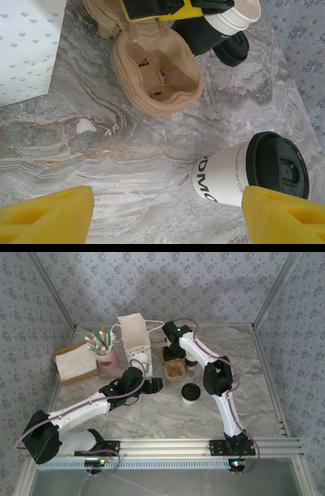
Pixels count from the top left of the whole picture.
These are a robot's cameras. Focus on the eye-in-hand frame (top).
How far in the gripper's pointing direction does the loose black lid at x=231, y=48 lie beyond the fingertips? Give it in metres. I'd say 0.340 m.
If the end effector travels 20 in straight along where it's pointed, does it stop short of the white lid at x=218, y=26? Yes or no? no
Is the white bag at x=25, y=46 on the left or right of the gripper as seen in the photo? Left, as far as I can tell.
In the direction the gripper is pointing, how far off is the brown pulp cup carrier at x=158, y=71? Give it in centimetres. The brown pulp cup carrier at x=158, y=71 is 20.9 cm ahead.
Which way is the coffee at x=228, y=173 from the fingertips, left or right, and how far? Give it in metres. Looks like 0.068 m right.
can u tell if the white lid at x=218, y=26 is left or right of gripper right
